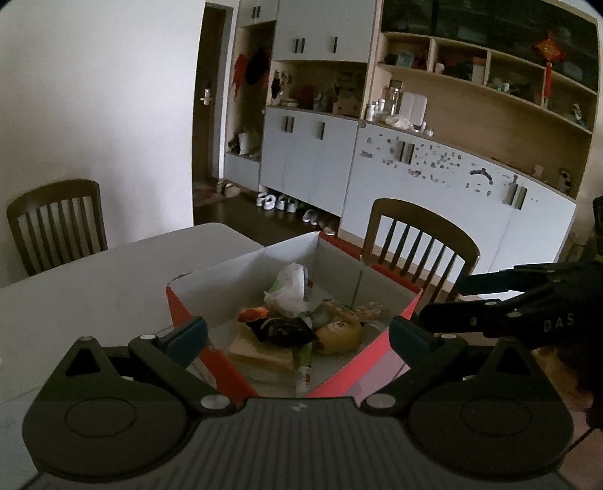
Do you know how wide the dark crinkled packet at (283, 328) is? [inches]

Approx. 1.4 in.

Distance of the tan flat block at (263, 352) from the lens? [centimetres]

Approx. 31.3 cm.

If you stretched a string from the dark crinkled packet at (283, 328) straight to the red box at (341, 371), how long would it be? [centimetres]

Approx. 10.0 cm.

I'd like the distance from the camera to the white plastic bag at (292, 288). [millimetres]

Approx. 356 mm.

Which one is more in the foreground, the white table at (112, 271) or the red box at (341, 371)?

The red box.

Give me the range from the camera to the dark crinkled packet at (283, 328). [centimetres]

Approx. 32.3 cm.

